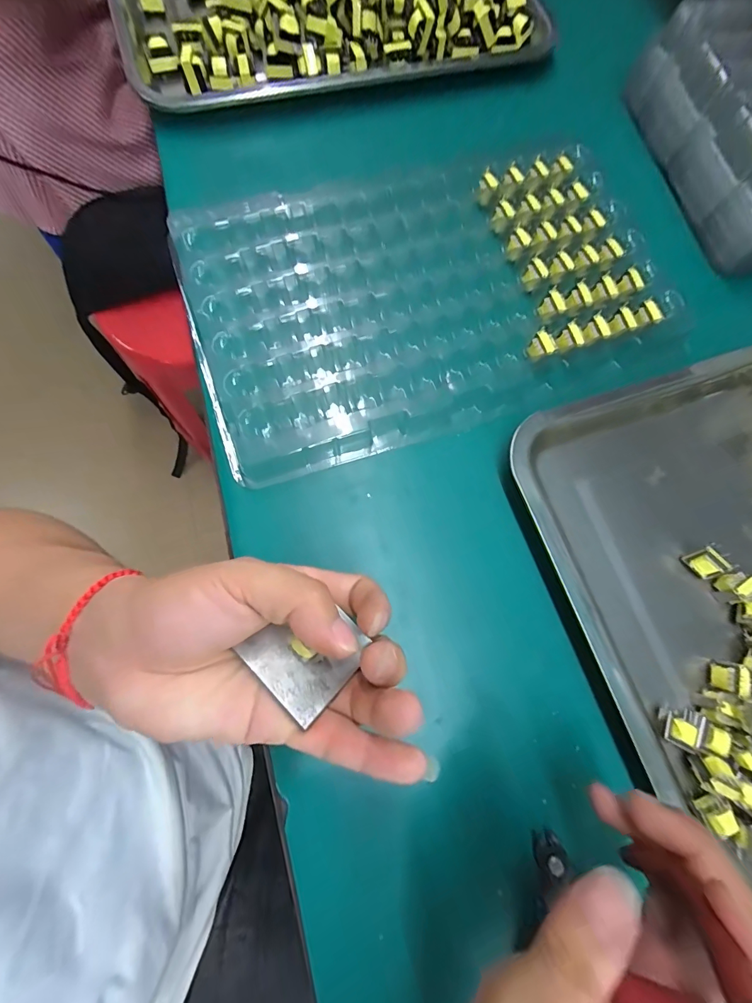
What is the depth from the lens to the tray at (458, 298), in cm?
28.4
